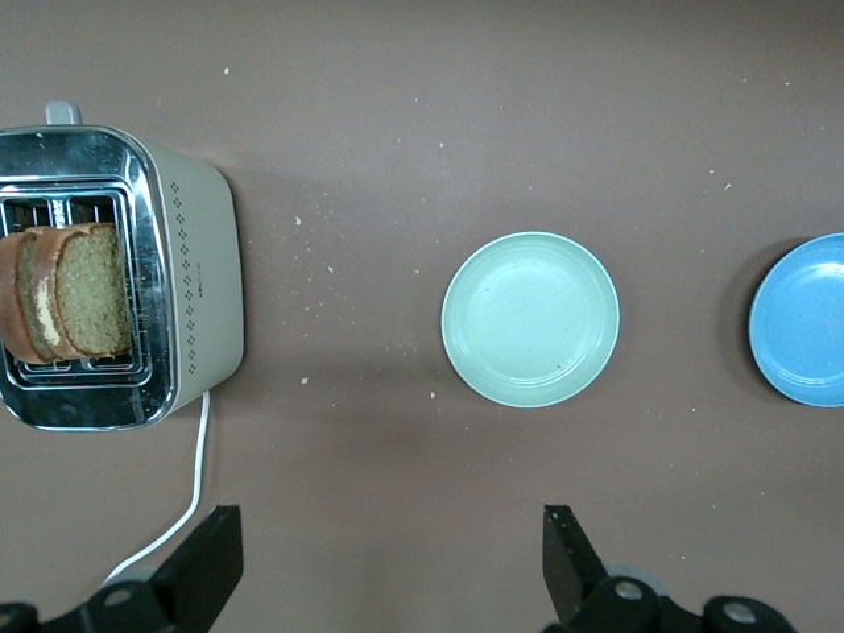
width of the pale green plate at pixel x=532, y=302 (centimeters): 19.8
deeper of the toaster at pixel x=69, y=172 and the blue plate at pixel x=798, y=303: blue plate
